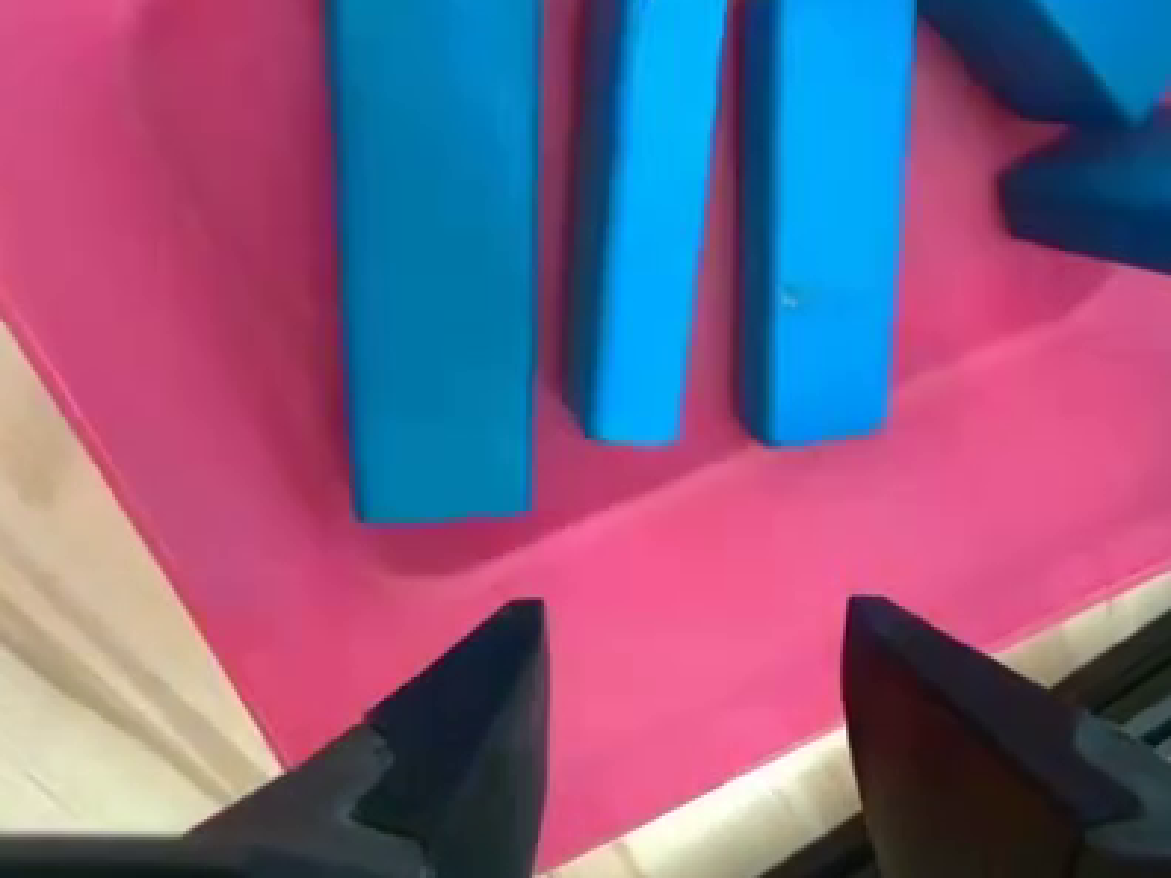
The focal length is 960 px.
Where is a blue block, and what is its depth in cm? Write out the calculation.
Location: (826, 28)
Edge pixels: (744, 210), (901, 212)
Size in pixels = √((901 - 744)² + (212 - 210)²) = 157 px
Real size ≈ 2.5 cm
Distance from the camera = focal length × real size / size in pixels = 960 × 2.5 / 157 = 15.3 cm
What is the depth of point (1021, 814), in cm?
6.7
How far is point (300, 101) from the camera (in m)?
0.140
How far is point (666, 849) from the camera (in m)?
0.224
